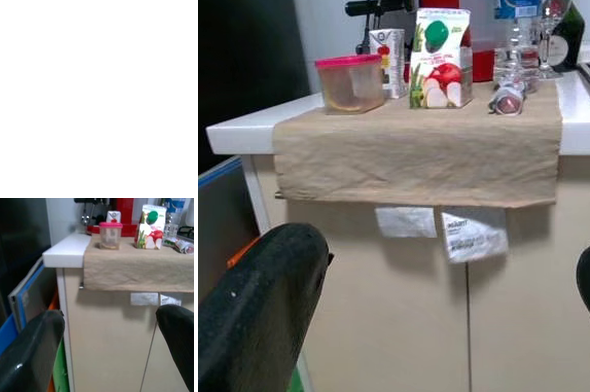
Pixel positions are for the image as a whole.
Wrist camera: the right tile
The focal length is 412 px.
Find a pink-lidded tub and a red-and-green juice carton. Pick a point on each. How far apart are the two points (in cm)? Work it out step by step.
Pink-lidded tub: pixel (351, 80), depth: about 49.7 cm
Red-and-green juice carton: pixel (442, 56), depth: about 49.0 cm
Difference in the image plane: about 11.4 cm
Depth difference = 49.7 - 49.0 = 0.7 cm
Total distance = sqrt(difference in the image plane^2 + depth difference^2) = sqrt(11.4^2 + 0.7^2) = 11.4 cm
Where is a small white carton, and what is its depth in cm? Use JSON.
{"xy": [389, 56], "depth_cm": 59.7}
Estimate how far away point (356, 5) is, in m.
0.82
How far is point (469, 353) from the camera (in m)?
0.59
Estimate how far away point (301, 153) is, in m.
0.48
